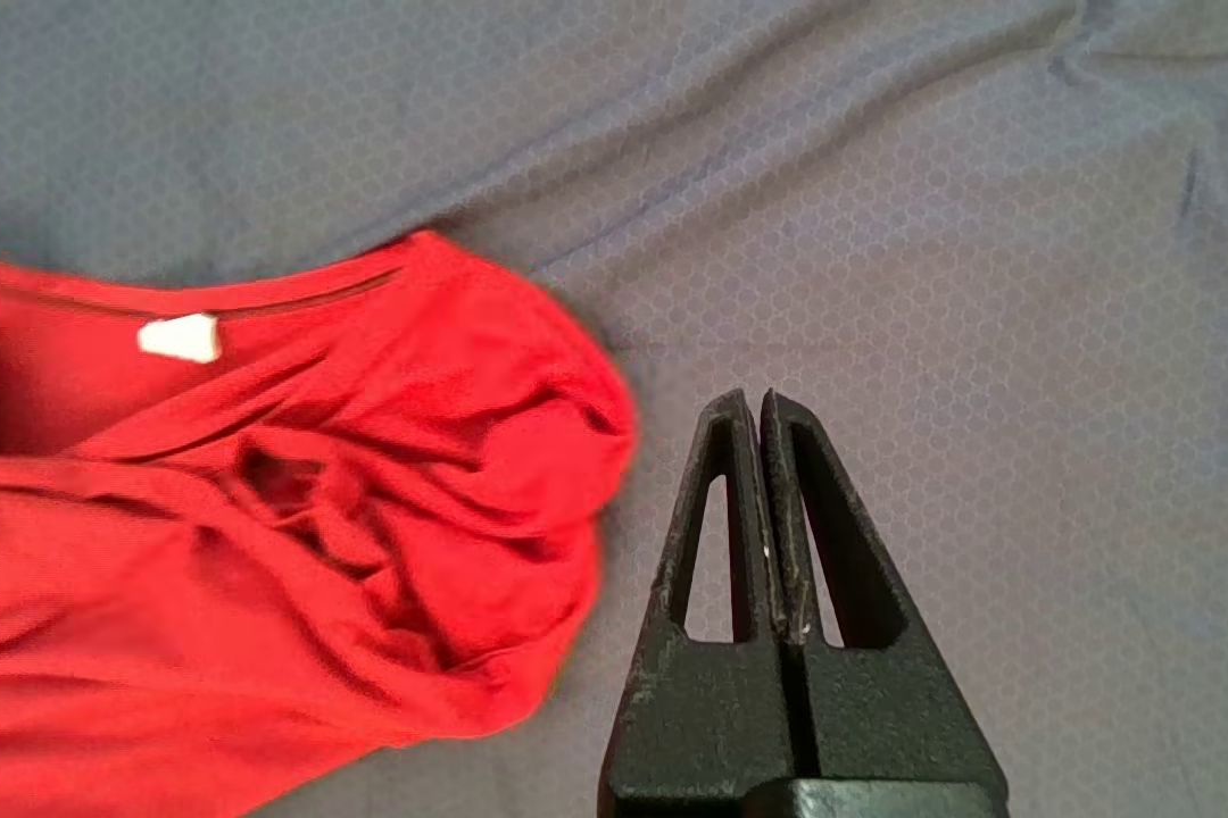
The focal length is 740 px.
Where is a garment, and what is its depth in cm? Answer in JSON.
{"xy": [280, 524], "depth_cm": 26.8}
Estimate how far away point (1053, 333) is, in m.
0.28
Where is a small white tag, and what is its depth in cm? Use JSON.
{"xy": [179, 336], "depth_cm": 27.1}
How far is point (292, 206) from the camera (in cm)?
27.6
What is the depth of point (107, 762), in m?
0.28
